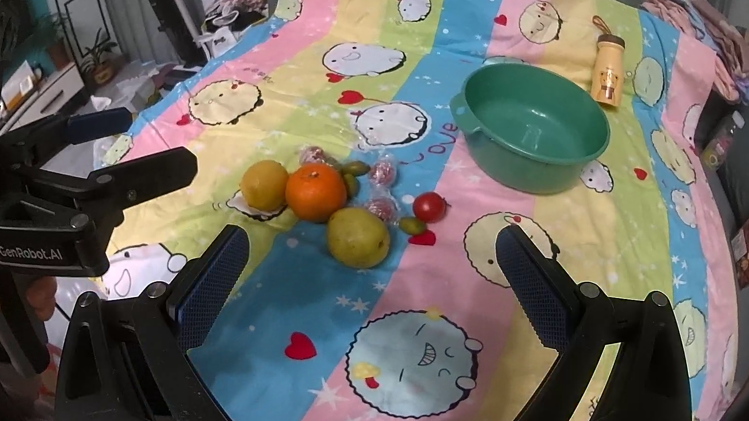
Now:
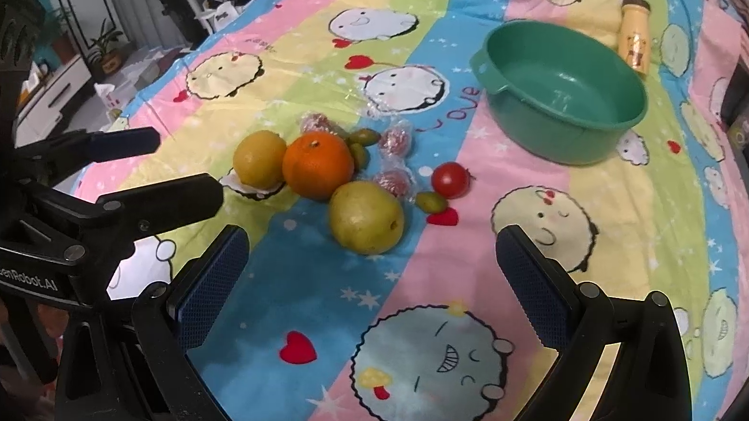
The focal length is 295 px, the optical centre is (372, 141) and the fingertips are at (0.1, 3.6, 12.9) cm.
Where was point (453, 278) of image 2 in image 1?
[431, 289]
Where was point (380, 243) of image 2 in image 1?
[370, 259]
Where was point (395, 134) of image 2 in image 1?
[383, 167]
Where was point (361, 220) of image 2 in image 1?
[354, 240]
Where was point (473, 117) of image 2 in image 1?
[452, 151]
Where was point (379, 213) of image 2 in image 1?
[369, 234]
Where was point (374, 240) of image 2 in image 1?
[365, 256]
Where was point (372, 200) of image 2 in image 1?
[363, 223]
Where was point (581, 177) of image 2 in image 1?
[546, 204]
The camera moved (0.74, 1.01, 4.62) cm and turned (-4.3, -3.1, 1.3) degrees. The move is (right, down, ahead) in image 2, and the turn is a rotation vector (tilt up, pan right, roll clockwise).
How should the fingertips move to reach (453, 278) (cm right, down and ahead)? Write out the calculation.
In image 1: (431, 289)
Lens distortion: too large to triangulate
Depth by eye: about 20.0 cm
Right of the camera: about 6.1 cm
Down from the camera: about 10.4 cm
Offset = (right, down, depth) - fingertips = (6.1, 10.4, 20.0) - (0.1, 3.6, 12.9) = (6.0, 6.8, 7.1) cm
Would the fingertips close on that exact spot? no
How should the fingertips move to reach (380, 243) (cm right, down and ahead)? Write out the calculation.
In image 1: (370, 259)
Lens distortion: small
Corrected for the turn = (370, 259) rotated by (4.3, 3.1, -1.3) degrees = (388, 234)
Shift in y = 234 - 243 = -9 px, too small to triangulate
Depth by eye: about 20.0 cm
Right of the camera: about 0.6 cm
Down from the camera: about 7.2 cm
Offset = (right, down, depth) - fingertips = (0.6, 7.2, 20.0) - (0.1, 3.6, 12.9) = (0.5, 3.6, 7.1) cm
Would the fingertips close on that exact spot? no
